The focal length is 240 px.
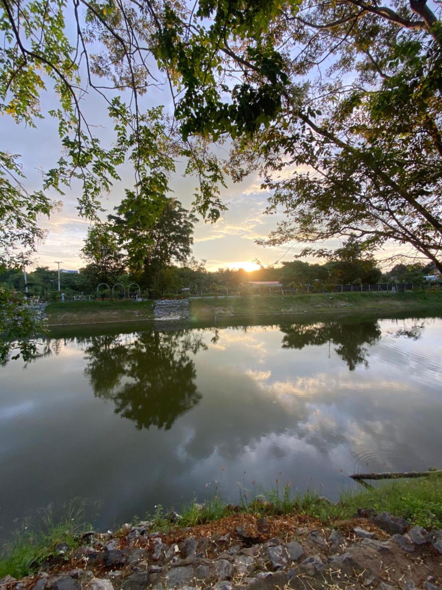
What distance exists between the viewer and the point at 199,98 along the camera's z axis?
2373 mm

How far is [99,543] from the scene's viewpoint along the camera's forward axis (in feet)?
8.52

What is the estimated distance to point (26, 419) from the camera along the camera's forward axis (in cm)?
618

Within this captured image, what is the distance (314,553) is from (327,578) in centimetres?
36

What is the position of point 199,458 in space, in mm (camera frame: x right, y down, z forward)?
(-411, 3148, 4562)

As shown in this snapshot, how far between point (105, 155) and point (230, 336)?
14.9 m

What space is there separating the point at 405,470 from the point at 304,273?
39750 millimetres

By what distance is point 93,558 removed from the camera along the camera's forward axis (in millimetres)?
2170

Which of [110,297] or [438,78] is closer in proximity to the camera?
[438,78]

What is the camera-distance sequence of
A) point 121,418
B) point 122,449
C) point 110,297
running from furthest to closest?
point 110,297
point 121,418
point 122,449

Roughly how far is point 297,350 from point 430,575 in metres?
11.4

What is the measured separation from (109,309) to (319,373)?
74.3 ft

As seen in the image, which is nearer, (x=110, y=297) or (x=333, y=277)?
(x=333, y=277)

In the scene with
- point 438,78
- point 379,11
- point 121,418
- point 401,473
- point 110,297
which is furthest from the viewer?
point 110,297

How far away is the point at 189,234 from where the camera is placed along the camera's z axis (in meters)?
32.6

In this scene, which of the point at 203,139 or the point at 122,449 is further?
the point at 122,449

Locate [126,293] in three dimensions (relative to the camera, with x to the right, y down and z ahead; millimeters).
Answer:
(-12216, -172, 30781)

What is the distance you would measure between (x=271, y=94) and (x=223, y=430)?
598cm

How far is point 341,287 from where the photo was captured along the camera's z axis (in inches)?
1610

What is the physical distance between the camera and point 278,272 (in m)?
58.9

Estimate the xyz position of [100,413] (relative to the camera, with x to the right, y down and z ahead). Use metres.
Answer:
(-3.28, 3.22, 6.46)

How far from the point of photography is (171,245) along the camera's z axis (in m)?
32.0

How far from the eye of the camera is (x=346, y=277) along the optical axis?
22.7 feet
